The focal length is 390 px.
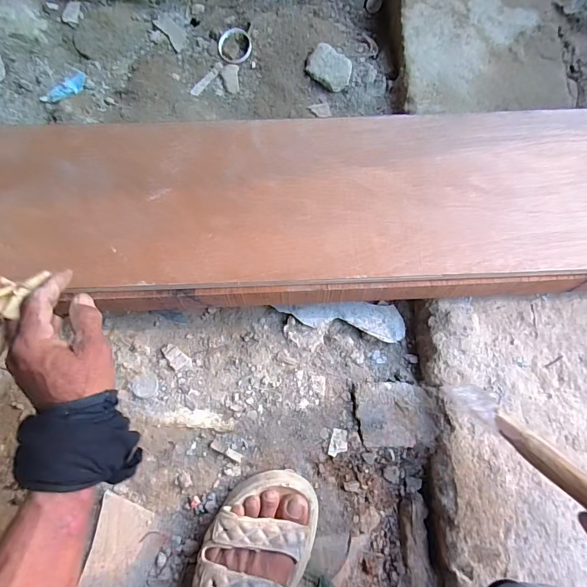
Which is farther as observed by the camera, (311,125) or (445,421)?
(311,125)

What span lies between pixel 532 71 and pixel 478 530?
0.64m

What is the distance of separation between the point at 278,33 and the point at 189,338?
0.51m

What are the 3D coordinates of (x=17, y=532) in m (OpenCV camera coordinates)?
(-0.190, 0.165, 0.267)

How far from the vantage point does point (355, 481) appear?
47.5cm

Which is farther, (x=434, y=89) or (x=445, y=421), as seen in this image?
(x=434, y=89)

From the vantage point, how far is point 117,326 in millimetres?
511

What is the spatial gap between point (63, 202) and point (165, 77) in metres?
0.28

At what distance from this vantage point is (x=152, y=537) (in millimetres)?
455

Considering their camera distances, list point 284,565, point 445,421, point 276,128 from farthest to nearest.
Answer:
1. point 276,128
2. point 445,421
3. point 284,565

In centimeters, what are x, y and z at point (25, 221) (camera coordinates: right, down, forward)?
(-31.8, -8.5, 46.0)

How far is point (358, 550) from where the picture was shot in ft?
1.52

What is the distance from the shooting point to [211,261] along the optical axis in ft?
1.43

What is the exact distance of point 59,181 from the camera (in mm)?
482

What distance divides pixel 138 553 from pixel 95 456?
0.24 metres

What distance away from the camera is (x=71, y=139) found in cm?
50.9

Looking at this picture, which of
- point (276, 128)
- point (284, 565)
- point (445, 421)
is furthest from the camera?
point (276, 128)

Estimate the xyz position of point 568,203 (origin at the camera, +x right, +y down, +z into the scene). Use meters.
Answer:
(0.338, -0.111, 0.476)

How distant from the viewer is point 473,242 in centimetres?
45.0

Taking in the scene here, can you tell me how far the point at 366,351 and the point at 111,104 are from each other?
0.54 meters

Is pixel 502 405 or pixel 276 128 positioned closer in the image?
pixel 502 405

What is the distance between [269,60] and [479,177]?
0.38 meters

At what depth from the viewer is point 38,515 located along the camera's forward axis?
0.27 meters
